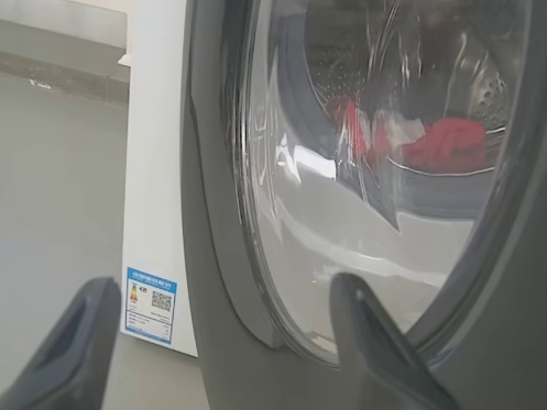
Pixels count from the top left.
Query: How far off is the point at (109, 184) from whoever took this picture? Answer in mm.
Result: 946
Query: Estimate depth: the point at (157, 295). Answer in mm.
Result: 602
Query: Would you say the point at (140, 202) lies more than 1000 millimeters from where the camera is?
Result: Nope
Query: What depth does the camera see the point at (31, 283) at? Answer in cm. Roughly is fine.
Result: 71
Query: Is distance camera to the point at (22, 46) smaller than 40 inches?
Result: Nope
